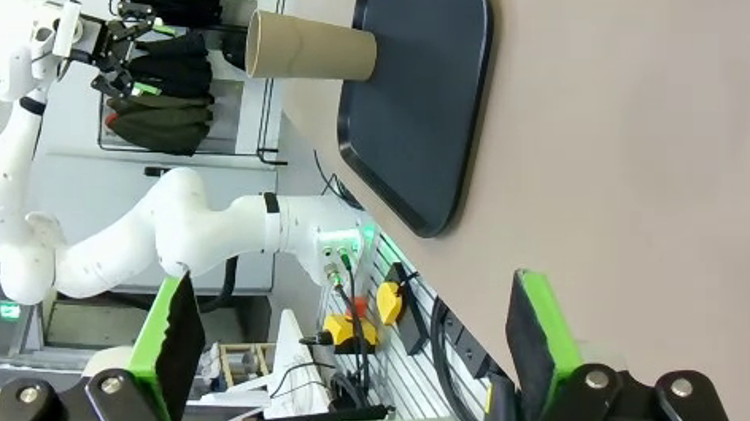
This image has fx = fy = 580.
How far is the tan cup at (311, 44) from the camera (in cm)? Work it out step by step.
Real size ≈ 6.9 cm
Edges: (310, 77), (312, 21)
Apparent size = sqrt((312 - 310)^2 + (77 - 21)^2) = 56 px
Depth = focal length * real size / apparent size = 580 * 6.9 / 56 = 71.5 cm
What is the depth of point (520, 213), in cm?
44.0
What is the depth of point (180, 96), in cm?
408.3
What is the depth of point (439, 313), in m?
0.797
